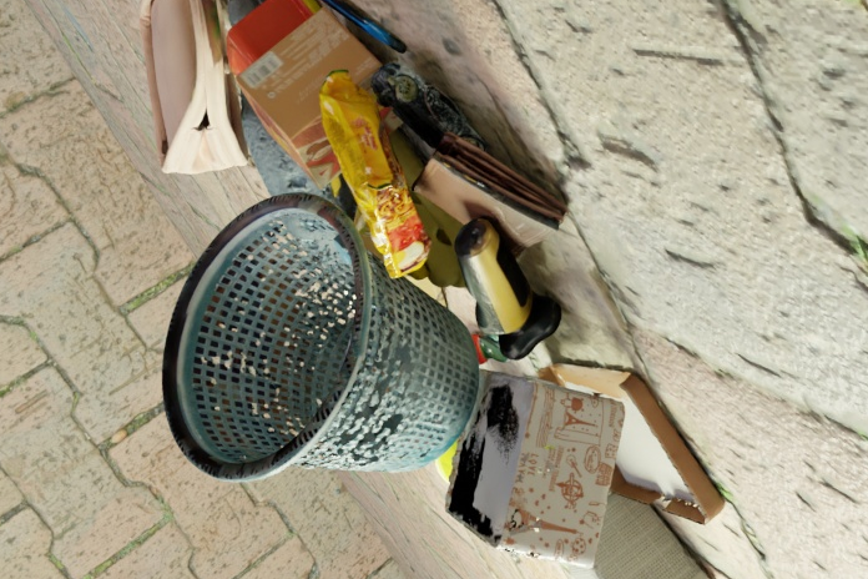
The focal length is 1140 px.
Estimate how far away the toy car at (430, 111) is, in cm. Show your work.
Edge pixels: (385, 64), (484, 150)
Actual size across the line of sight ≈ 9.5 cm
Apparent size = √((484 - 385)² + (150 - 64)²) = 131 px
Depth = focal length × actual size / apparent size = 1140 × 9.5 / 131 = 82.7 cm
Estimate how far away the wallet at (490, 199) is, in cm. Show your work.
Edge pixels: (427, 159), (547, 236)
Actual size across the line of sight ≈ 10.2 cm
Apparent size = √((547 - 427)² + (236 - 159)²) = 143 px
Depth = focal length × actual size / apparent size = 1140 × 10.2 / 143 = 81.3 cm
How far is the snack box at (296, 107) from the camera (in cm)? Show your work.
Edge pixels: (226, 42), (337, 165)
Actual size across the line of sight ≈ 13.2 cm
Apparent size = √((337 - 226)² + (165 - 42)²) = 166 px
Depth = focal length × actual size / apparent size = 1140 × 13.2 / 166 = 90.7 cm
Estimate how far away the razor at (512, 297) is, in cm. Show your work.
Edge pixels: (459, 229), (546, 339)
Actual size across the line of sight ≈ 10.5 cm
Apparent size = √((546 - 459)² + (339 - 229)²) = 140 px
Depth = focal length × actual size / apparent size = 1140 × 10.5 / 140 = 85.5 cm
